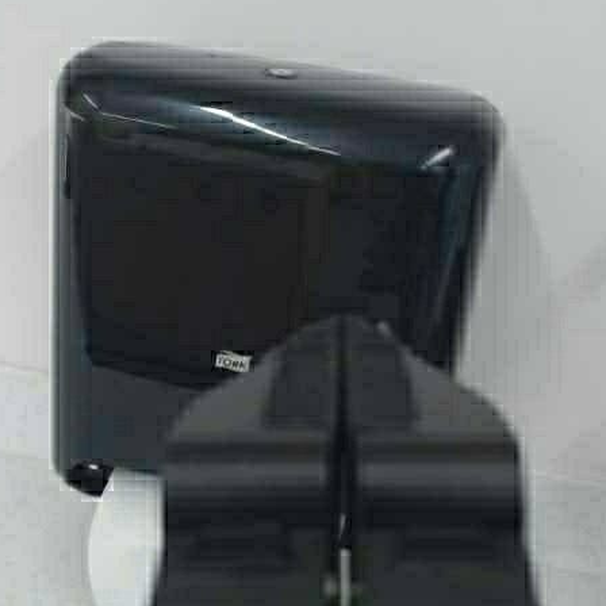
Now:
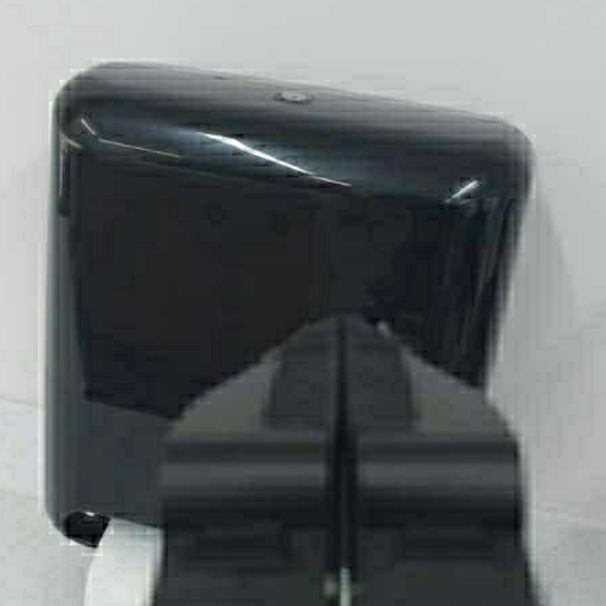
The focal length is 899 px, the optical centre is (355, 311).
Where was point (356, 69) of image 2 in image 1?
[341, 48]
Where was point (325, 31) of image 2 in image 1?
[312, 13]
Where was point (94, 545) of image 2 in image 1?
[96, 497]
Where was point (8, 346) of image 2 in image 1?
[13, 313]
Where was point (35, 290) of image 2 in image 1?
[39, 259]
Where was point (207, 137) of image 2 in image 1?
[201, 109]
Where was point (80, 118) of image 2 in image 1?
[82, 94]
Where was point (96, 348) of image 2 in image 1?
[99, 308]
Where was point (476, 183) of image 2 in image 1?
[451, 150]
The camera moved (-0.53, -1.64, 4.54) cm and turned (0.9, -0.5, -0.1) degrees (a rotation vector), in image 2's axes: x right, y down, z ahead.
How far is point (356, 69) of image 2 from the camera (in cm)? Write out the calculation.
Match in image 1: (341, 48)
Lens distortion: small
Without the rotation = (341, 48) rotated by (-0.9, 0.5, 0.1) degrees = (349, 63)
Shift in x = 349 − 356 = -7 px, too small to triangulate
Depth ≈ 65.0 cm
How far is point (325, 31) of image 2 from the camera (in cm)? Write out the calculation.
Match in image 1: (312, 13)
Lens distortion: small
Without the rotation = (312, 13) rotated by (-0.9, 0.5, 0.1) degrees = (321, 29)
Shift in x = 321 − 325 = -4 px, too small to triangulate
Depth ≈ 64.4 cm
